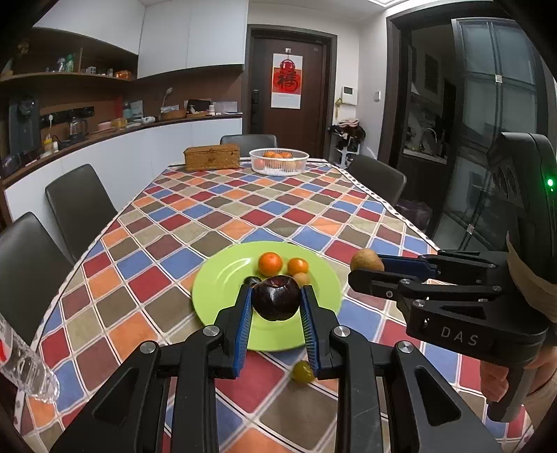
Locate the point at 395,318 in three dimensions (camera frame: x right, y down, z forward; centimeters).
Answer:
(18.5, 12.6, 27.6)

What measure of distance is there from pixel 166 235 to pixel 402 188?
0.724 m

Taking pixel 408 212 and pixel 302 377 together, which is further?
pixel 408 212

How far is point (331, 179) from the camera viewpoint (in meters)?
0.843

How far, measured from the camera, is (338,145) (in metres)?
2.076

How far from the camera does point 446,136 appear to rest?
7.008 feet

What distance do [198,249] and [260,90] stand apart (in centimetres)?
224.0

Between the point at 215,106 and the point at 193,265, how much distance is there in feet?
6.499

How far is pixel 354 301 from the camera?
12.17 inches

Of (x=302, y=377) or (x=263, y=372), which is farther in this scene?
(x=263, y=372)

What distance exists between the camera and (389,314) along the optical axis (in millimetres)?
283

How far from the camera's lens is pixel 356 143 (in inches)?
77.43

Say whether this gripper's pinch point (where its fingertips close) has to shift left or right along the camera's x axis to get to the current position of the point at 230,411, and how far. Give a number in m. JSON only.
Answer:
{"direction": "left", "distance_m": 0.048}

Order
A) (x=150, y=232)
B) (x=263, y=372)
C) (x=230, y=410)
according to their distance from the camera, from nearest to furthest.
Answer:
1. (x=230, y=410)
2. (x=263, y=372)
3. (x=150, y=232)

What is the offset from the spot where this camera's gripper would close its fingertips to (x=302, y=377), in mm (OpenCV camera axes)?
(28, 114, 61)

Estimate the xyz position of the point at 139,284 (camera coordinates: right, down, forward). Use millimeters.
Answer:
(-238, 83, 311)

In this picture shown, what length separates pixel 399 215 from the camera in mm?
589

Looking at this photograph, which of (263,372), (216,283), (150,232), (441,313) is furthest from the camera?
(150,232)

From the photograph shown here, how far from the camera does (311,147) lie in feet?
7.836

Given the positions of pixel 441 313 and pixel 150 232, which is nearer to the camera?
pixel 441 313

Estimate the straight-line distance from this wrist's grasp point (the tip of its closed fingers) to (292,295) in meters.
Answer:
0.022

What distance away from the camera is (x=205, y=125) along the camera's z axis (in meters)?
1.668

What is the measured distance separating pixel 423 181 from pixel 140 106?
318.0cm

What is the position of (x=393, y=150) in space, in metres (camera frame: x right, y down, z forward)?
(1.118, -0.826, 1.695)

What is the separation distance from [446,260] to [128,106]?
260.4cm

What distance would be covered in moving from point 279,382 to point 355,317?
0.145 m

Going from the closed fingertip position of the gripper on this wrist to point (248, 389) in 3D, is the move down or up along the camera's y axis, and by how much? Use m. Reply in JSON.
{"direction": "down", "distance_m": 0.133}
